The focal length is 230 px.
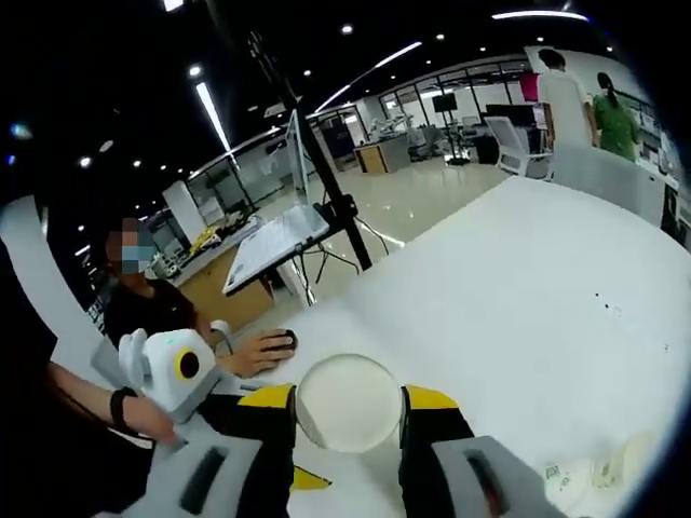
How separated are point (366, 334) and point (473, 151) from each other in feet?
15.06

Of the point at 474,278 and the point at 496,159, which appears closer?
the point at 474,278

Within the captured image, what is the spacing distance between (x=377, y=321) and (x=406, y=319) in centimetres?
5.5

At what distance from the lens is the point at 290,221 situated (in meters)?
0.60

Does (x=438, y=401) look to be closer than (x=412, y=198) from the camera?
Yes

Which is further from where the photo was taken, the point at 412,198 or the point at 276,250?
the point at 412,198

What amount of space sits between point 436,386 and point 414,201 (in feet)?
9.20

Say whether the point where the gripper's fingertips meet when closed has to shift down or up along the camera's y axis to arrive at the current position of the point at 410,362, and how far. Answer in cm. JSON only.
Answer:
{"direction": "down", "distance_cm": 7.6}

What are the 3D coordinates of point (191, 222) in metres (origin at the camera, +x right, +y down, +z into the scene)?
(-3.728, -1.291, 4.418)

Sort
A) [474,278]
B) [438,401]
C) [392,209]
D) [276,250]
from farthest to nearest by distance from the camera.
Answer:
[392,209], [276,250], [474,278], [438,401]

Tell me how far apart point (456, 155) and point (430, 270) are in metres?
4.45

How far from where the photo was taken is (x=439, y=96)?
2.65 m

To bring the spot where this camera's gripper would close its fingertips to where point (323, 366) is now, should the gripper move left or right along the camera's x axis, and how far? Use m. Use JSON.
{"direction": "left", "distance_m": 0.023}

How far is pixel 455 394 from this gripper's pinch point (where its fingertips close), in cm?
20.8

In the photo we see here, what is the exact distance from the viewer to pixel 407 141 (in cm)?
412.9

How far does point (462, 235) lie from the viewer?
1.723 feet

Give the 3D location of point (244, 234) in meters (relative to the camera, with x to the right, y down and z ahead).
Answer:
(-0.762, -0.311, 1.551)

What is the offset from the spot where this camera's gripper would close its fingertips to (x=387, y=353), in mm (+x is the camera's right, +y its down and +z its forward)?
(54, 70, 222)

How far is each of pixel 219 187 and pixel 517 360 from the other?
599.9cm

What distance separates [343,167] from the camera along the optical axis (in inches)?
216.96

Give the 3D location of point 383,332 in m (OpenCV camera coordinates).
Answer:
(0.065, 0.099, 0.387)

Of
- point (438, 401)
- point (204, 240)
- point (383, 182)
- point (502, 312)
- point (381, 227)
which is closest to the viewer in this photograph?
point (438, 401)

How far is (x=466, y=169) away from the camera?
311.5cm

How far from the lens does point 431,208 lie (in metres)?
2.39

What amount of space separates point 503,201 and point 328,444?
803 mm

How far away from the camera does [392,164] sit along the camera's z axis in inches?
164.11

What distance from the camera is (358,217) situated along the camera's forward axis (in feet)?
9.59
